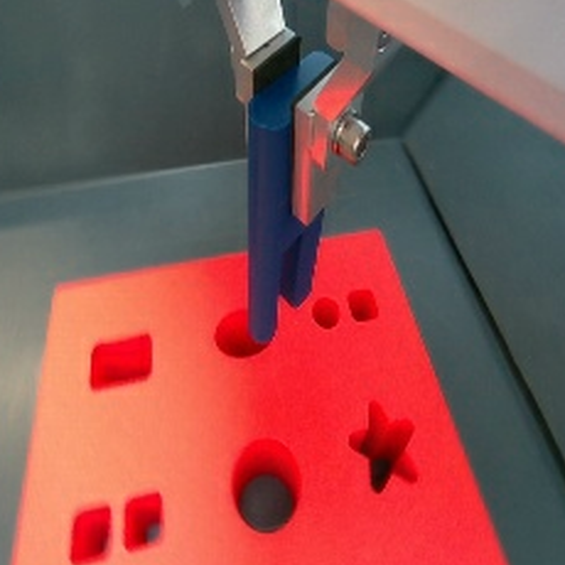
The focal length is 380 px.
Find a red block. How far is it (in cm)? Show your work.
Pixel: (158, 421)
Edges: (40, 402), (443, 402)
Size in pixels = 443 - 40 = 403 px
True size ≈ 22.9 cm
Distance from the camera = focal length * true size / size in pixels = 380 * 22.9 / 403 = 21.6 cm
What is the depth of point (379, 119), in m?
0.401
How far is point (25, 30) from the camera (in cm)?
30.0
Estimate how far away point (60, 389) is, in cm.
21.7
